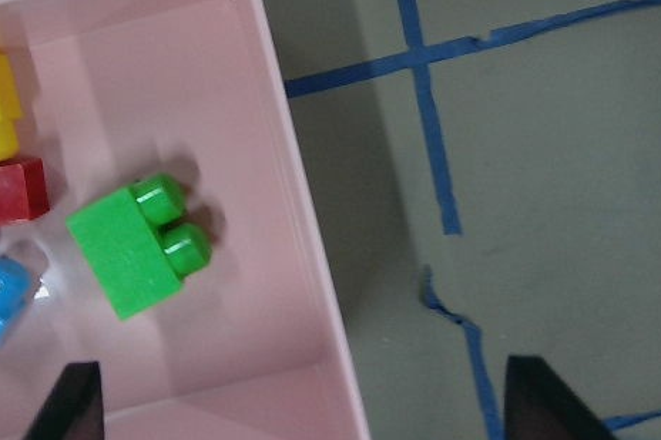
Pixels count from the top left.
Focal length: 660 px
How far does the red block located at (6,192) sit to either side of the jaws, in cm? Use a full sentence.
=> The off-center distance of the red block located at (6,192) from the gripper centerline is 14.3 centimeters to the left.
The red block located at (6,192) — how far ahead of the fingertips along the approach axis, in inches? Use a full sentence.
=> Depth-wise, along the approach, the red block located at (6,192) lies in front of the fingers by 7.6 inches.
